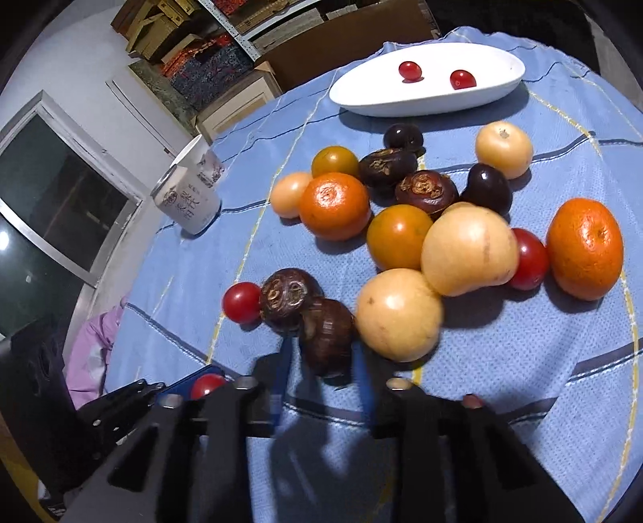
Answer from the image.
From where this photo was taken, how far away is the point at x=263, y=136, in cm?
38.6 cm
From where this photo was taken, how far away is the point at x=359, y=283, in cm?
14.8 cm
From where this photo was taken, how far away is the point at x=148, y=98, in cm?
95.4 cm
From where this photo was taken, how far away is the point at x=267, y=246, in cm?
21.1 cm
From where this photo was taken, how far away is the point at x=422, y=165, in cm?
16.9 cm
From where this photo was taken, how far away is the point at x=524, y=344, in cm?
8.4 cm
